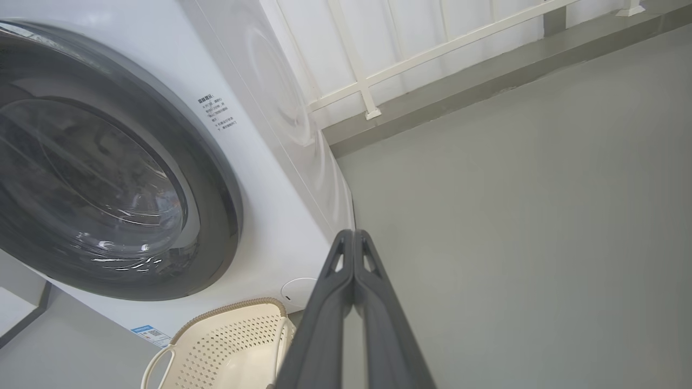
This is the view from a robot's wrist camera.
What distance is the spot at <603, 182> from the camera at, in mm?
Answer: 595mm
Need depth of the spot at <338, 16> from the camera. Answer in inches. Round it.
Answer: 42in
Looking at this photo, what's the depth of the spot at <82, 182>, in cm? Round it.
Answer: 44cm
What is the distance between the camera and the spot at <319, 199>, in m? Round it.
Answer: 0.55m
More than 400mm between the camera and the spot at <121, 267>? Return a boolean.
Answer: true
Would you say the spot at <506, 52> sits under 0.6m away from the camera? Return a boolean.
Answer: false
